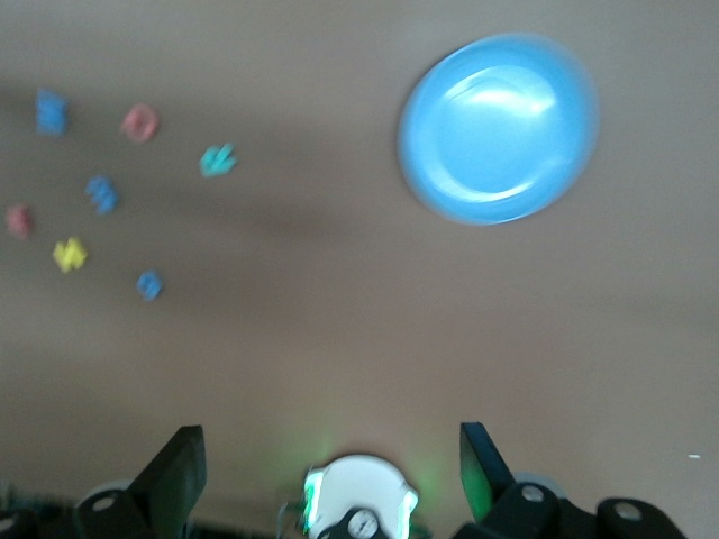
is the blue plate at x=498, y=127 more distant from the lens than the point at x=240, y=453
nope
